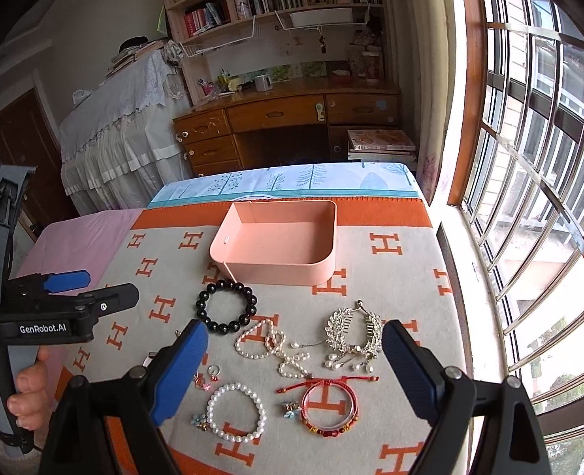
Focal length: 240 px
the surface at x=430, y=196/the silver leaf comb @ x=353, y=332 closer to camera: the silver leaf comb @ x=353, y=332
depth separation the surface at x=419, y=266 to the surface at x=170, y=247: 12.7 cm
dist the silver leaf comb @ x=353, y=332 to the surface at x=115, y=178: 175.9 cm
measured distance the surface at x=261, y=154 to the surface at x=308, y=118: 47.2 cm
